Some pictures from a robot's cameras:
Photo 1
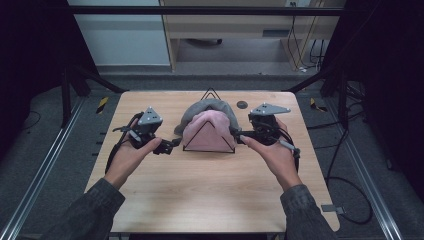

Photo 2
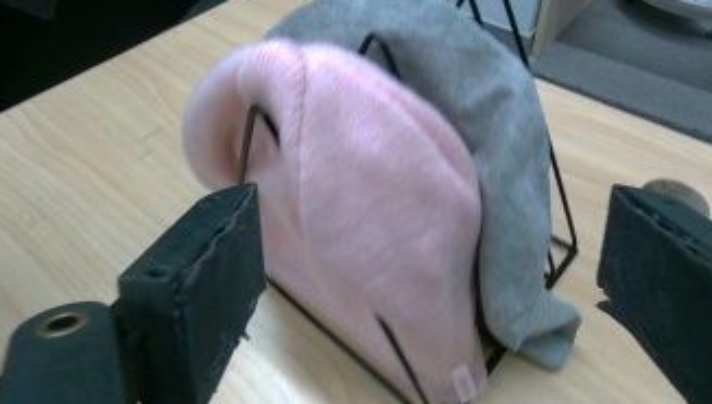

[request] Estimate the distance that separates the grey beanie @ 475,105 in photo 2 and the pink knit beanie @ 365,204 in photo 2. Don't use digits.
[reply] Seven centimetres.
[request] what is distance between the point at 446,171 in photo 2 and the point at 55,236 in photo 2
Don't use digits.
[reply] Thirty-three centimetres.
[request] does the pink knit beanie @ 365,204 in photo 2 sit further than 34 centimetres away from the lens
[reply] No.
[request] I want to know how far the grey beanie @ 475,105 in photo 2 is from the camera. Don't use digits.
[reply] Twenty centimetres.
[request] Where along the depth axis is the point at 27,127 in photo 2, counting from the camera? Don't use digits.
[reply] Forty-six centimetres.
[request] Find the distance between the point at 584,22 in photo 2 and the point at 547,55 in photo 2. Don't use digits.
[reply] Twenty-six centimetres.
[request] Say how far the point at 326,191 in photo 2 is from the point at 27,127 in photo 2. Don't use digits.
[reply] Forty-three centimetres.
